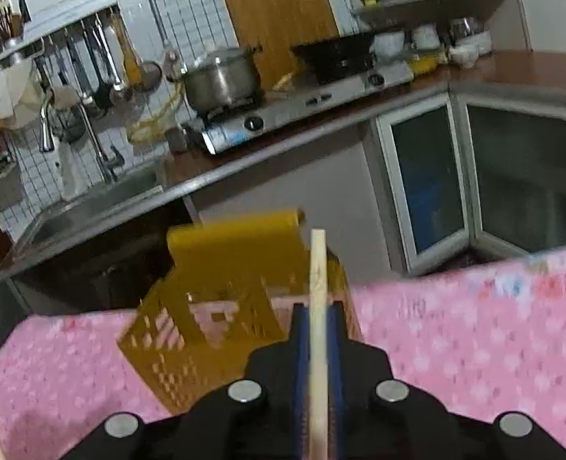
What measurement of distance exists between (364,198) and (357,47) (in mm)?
513

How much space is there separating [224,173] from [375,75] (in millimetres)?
570

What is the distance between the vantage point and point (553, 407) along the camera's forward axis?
0.223 meters

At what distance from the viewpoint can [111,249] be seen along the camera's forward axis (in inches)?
42.40

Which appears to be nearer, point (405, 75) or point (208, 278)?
point (208, 278)

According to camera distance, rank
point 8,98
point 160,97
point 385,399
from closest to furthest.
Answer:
point 385,399 < point 8,98 < point 160,97

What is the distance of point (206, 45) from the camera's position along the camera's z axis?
1.421m

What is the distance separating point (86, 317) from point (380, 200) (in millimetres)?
1004

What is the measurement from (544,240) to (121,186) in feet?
4.562

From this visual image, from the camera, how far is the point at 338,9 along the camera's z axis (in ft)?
5.054

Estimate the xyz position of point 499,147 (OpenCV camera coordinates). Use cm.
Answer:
(68.4, -25.9, 111.8)

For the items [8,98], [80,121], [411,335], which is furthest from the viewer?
[80,121]

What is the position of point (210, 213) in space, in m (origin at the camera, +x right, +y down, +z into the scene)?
(-0.201, -0.045, 1.103)

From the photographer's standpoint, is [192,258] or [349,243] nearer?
[192,258]

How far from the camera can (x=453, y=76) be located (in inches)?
46.95

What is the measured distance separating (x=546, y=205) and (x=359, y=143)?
62.5cm

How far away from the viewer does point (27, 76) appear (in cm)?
111.4

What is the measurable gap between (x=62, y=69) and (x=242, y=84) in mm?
728

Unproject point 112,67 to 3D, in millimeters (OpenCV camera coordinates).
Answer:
(-622, -569, 1255)

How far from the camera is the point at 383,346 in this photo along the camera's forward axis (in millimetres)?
346

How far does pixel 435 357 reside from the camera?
1.028ft

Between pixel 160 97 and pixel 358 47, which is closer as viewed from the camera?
pixel 358 47

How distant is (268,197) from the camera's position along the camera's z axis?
1161 millimetres
